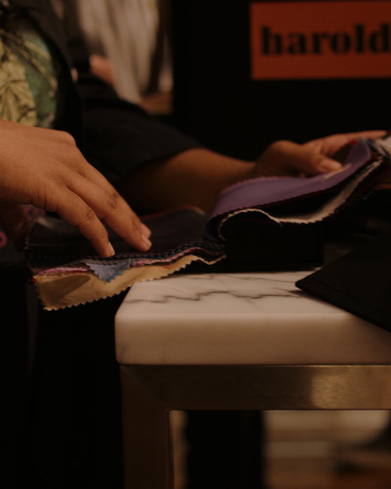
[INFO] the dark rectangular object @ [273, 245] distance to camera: 0.659 m
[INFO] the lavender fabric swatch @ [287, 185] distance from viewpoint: 0.733 m
